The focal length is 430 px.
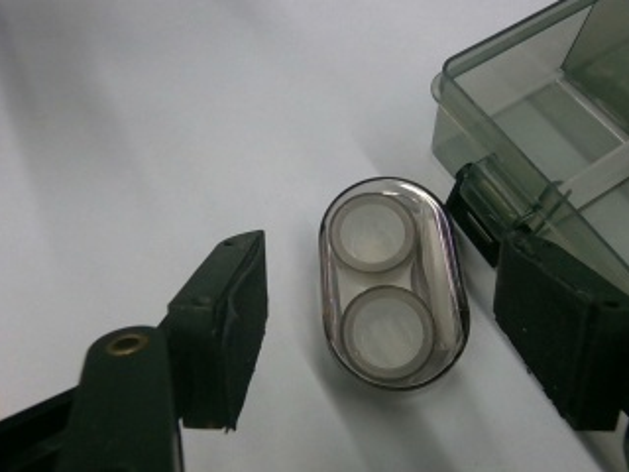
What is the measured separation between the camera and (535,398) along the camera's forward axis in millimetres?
119

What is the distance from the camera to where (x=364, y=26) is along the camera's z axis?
0.19 meters

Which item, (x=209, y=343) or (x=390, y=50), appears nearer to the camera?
(x=209, y=343)

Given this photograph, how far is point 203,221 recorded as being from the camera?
6.20 inches

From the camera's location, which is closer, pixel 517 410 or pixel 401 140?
pixel 517 410

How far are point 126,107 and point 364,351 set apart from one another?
0.14m

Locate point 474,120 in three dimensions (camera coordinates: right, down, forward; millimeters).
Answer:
(44, -32, 115)

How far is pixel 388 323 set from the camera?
11.6 centimetres

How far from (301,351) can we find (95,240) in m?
0.09

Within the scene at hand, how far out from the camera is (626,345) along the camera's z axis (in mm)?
58

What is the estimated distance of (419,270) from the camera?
12.1 centimetres

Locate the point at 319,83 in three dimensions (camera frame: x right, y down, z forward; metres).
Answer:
(0.002, -0.063, 0.177)

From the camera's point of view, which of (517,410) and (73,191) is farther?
(73,191)

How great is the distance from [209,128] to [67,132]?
0.06 meters

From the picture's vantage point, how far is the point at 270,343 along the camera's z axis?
137mm

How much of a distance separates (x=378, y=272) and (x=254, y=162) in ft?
0.23

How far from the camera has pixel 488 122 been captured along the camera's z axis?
0.11m

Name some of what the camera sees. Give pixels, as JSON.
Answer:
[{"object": "small clear oval case", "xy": [392, 282]}]
